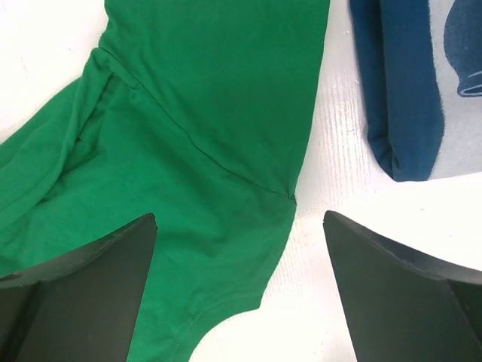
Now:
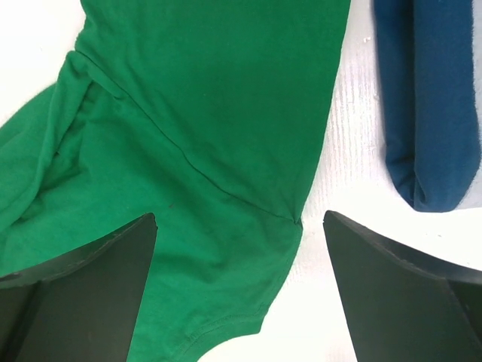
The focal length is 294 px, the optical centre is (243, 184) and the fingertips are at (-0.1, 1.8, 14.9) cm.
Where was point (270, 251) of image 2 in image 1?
[267, 224]
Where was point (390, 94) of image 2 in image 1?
[367, 79]
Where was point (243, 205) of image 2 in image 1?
[242, 182]
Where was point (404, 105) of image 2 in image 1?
[378, 85]
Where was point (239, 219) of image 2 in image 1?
[238, 194]
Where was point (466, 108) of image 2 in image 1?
[429, 83]
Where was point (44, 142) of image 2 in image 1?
[68, 128]
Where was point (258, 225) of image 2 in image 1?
[256, 200]
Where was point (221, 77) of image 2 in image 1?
[221, 68]
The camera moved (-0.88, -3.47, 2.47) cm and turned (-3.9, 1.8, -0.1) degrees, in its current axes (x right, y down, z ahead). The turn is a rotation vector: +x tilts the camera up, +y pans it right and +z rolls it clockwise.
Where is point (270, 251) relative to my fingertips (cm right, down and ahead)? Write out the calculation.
Same point in image 1: (267, 224)
Lens distortion: small
With the camera's turn undone = (267, 224) rotated by (3.9, -1.8, 0.1) degrees = (258, 204)
Shift in y = 204 − 251 = -47 px
Pixels from centre = 204 − 184 = 20 px
Depth = (focal length × move down − pixels from centre × move ahead) / shift = (294 × (-3.47) − 20 × 2.47) / (-47) = (-1020.18 − 49.4) / (-47) = -1069.58 / (-47) = 22.8 cm
Right of the camera = (x − centre x) × depth / focal length = (270 − 243) × 22.8 / 294 = 2.1 cm
Down from the camera = (y − centre y) × depth / focal length = (251 − 184) × 22.8 / 294 = 5.2 cm
Offset = (right, down, depth) − fingertips = (2.1, 5.2, 22.8) − (-0.1, 1.8, 14.9) = (2.2, 3.4, 7.9) cm
Between the fingers? no
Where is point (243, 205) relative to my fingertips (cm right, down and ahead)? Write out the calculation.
Same point in image 1: (242, 182)
Lens distortion: small
With the camera's turn undone = (242, 182) rotated by (3.9, -1.8, 0.1) degrees = (233, 162)
Shift in y = 162 − 205 = -43 px
Pixels from centre = 162 − 184 = -22 px
Depth = (focal length × move down − pixels from centre × move ahead) / shift = (294 × (-3.47) − (-22) × 2.47) / (-43) = (-1020.18 − (-54.34)) / (-43) = -965.84 / (-43) = 22.5 cm
Right of the camera = (x − centre x) × depth / focal length = (243 − 243) × 22.5 / 294 = 0.0 cm
Down from the camera = (y − centre y) × depth / focal length = (205 − 184) × 22.5 / 294 = 1.6 cm
Offset = (right, down, depth) − fingertips = (0.0, 1.6, 22.5) − (-0.1, 1.8, 14.9) = (0.1, -0.2, 7.6) cm
Between the fingers? no
